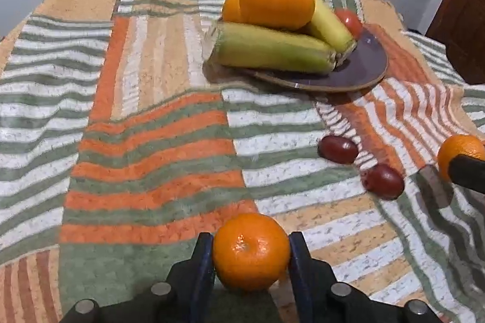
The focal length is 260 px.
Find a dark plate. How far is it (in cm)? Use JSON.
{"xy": [365, 65], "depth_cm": 23.7}
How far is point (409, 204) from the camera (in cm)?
15.9
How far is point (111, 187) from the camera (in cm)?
15.2
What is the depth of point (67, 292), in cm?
9.7
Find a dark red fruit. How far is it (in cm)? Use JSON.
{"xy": [340, 150], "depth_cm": 16.9}
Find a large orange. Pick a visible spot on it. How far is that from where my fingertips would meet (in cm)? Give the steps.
Where the fingertips would meet: at (252, 241), depth ≈ 13.1 cm
Large orange: at (250, 253), depth ≈ 10.1 cm
Forward = object depth − fingertip depth = 10.1 − 13.1 = -3.0 cm
Right of the fingertips ≈ -0.1 cm
Down from the fingertips ≈ -0.3 cm
Distance = √(forward² + right² + down²) = √((-3.0)² + (-0.1)² + (-0.3)²) = 3.0 cm
